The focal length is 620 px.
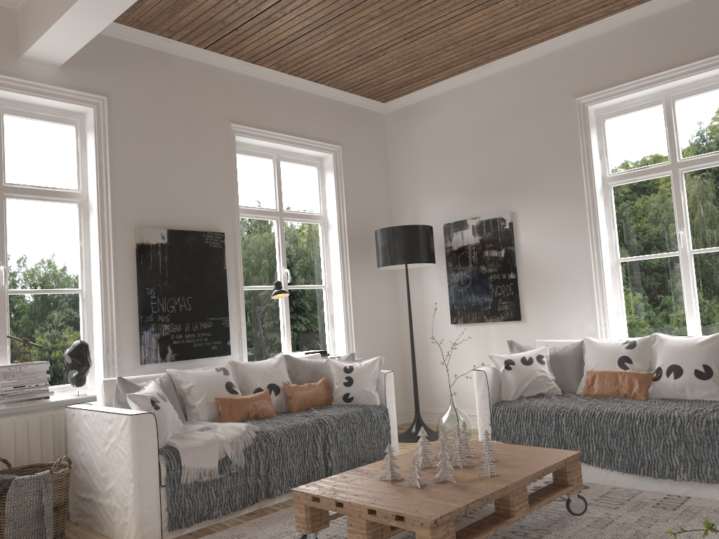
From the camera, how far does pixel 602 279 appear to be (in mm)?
4675

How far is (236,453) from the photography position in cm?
336

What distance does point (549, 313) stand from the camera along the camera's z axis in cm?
495

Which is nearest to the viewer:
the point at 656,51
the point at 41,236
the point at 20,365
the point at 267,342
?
the point at 20,365

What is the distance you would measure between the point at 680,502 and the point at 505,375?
1.26 meters

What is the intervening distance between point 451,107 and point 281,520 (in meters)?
3.85

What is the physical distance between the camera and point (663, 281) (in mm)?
4547

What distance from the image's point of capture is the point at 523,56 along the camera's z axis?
16.7 feet

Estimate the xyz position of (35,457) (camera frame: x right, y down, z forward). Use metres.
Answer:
(-1.83, 1.06, 3.52)

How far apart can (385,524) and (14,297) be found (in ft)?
8.86

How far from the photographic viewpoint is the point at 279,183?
17.5 feet

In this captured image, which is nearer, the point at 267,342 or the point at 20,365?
the point at 20,365

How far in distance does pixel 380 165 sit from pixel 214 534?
3880mm

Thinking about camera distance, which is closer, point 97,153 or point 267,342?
point 97,153

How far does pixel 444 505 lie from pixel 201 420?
6.11 ft

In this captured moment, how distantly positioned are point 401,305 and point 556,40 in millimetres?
2674

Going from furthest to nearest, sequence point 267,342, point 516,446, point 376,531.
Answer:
point 267,342
point 516,446
point 376,531

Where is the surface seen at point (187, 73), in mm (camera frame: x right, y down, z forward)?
(-1266, -1447, 4591)

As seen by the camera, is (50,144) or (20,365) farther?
(50,144)

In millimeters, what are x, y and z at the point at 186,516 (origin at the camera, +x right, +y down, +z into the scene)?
(-869, 1242, 3125)

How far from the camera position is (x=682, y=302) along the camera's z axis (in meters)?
4.46

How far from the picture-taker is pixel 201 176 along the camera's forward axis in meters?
4.58

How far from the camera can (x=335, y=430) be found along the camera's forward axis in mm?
3900
